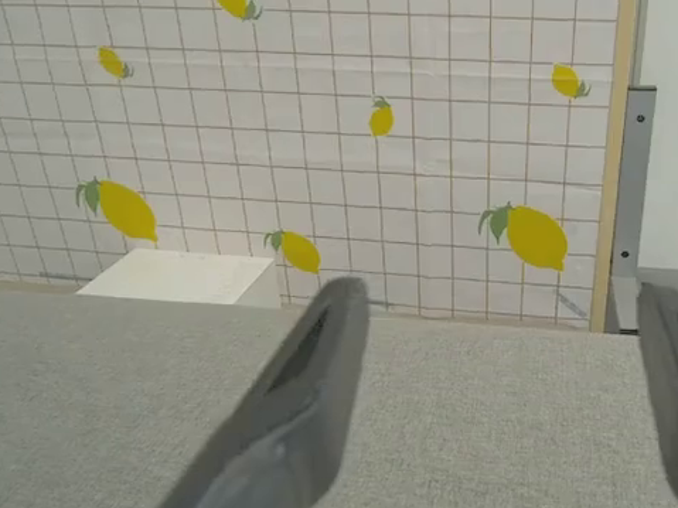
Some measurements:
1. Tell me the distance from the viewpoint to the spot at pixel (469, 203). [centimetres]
90.6
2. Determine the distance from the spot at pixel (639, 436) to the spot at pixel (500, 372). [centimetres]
8.5
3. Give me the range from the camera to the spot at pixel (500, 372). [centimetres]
37.9
